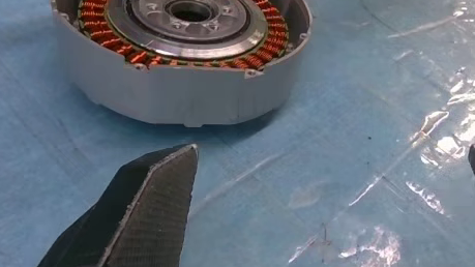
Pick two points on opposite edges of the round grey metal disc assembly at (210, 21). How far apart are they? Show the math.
Actual size ≈ 5.7 cm
Endpoints: (107, 4), (266, 31)
Size in the image = √((266 - 107)² + (31 - 4)²) = 161 px
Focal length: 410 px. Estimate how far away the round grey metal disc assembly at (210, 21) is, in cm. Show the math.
Distance from the camera = focal length · actual size / size in the image = 410 · 5.7 / 161 = 14.5 cm
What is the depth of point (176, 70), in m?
0.12
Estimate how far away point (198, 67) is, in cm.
12.0
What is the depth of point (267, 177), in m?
0.14
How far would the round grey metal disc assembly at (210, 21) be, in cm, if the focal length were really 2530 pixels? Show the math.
Distance from the camera = focal length · actual size / size in the image = 2530 · 5.7 / 161 = 89.6 cm
